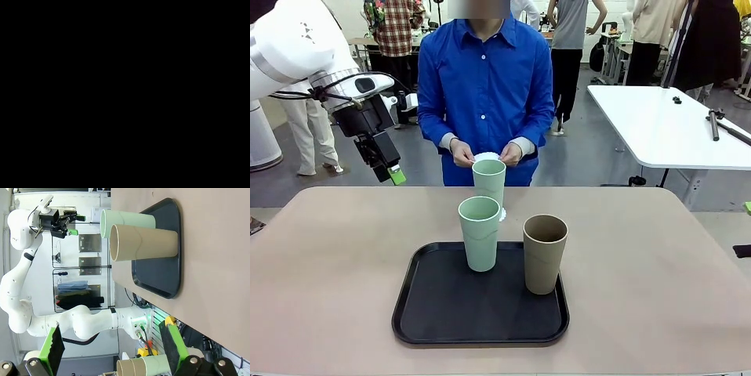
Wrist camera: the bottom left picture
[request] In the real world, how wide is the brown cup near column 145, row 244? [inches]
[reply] 2.8 in
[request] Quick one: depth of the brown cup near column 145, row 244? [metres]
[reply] 0.413 m
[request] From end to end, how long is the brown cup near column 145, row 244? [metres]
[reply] 0.167 m
